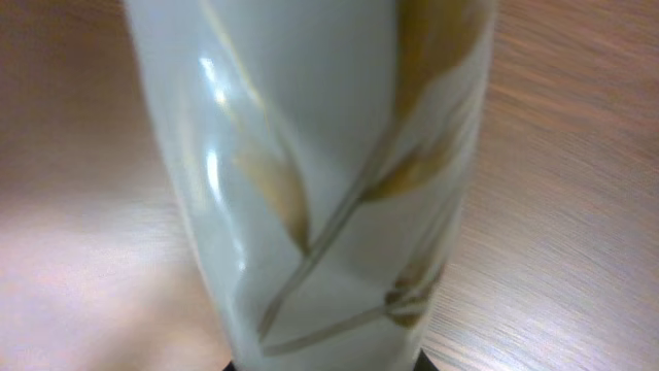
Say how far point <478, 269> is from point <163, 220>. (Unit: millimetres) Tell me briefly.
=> 222 mm or so.
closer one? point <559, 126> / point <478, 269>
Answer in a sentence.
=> Point <559, 126> is the nearer one.
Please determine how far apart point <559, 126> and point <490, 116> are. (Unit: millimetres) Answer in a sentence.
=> The distance is about 31 mm.
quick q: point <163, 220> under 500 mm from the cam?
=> Yes
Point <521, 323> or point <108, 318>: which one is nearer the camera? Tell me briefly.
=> Looks like point <521, 323>.
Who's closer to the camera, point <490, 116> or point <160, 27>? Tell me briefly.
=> Going with point <490, 116>.
